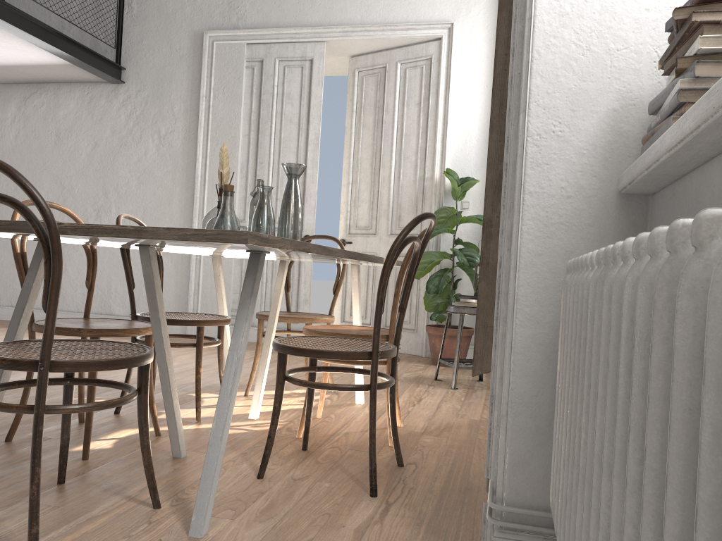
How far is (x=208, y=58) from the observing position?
6.00 m

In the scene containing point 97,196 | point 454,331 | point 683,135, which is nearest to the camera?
point 683,135

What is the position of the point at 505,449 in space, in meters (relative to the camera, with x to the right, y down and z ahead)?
(0.33, 0.40, 1.43)

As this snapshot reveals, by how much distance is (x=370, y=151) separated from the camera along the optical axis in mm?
5953

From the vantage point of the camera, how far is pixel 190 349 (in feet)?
16.6

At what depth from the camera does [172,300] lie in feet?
19.9

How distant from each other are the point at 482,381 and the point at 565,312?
3.25 metres

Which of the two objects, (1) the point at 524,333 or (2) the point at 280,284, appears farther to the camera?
(2) the point at 280,284

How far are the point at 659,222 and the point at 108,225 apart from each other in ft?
3.99

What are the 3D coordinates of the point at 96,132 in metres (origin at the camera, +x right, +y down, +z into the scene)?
(-2.66, -1.45, 6.29)

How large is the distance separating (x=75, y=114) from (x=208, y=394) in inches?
169

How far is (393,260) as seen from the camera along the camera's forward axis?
198 centimetres

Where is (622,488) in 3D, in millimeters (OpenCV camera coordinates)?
(235, 191, 562)

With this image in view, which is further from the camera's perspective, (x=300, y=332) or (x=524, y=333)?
(x=300, y=332)

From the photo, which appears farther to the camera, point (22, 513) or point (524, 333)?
point (22, 513)

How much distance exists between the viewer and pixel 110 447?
2317mm

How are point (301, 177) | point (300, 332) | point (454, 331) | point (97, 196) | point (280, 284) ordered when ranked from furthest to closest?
1. point (97, 196)
2. point (301, 177)
3. point (454, 331)
4. point (300, 332)
5. point (280, 284)

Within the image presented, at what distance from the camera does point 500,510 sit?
141cm

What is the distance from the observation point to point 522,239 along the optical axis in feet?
4.66

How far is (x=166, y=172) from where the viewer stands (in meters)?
6.10

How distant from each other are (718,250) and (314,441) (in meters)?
2.34

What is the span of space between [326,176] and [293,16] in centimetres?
4176

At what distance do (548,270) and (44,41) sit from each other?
5160 mm
